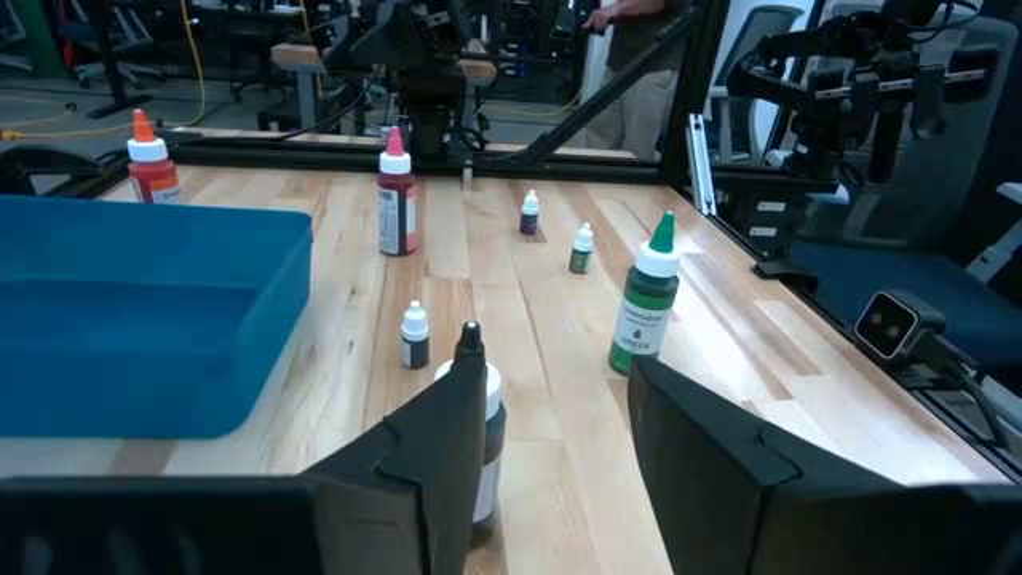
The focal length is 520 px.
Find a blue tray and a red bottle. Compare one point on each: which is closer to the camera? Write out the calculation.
Blue tray: at (154, 293), depth ≈ 40.8 cm
Red bottle: at (395, 181), depth ≈ 47.4 cm
Compare the depths: 40.8 < 47.4
Answer: blue tray
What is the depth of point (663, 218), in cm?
33.7
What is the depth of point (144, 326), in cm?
37.3
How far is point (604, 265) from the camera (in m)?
0.535
